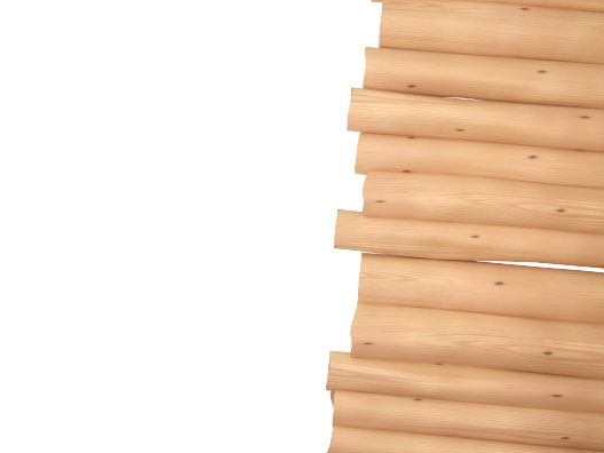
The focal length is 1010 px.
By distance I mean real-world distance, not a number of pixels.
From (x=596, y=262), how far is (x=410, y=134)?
1837mm

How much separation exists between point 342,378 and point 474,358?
108 cm

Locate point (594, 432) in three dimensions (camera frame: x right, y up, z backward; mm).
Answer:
(2370, -1670, -8040)

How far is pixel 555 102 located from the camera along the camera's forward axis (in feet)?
26.9

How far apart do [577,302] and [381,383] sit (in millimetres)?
1715

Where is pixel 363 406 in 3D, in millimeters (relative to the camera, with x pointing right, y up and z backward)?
(501, -1474, -8206)

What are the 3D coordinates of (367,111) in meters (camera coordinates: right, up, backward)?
(0.53, 0.92, -8.21)

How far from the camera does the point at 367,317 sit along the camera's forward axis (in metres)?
8.22

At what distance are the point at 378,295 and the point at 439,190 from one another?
99cm

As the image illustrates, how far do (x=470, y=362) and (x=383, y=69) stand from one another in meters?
2.46

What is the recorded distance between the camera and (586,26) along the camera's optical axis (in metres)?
8.10

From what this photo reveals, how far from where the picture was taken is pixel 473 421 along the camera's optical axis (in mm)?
8121

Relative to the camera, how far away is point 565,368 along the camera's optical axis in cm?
805

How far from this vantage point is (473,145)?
8218mm

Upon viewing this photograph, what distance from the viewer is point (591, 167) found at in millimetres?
8129

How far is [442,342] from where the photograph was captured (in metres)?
8.09

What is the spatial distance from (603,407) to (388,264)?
209cm

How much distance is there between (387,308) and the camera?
8271 mm
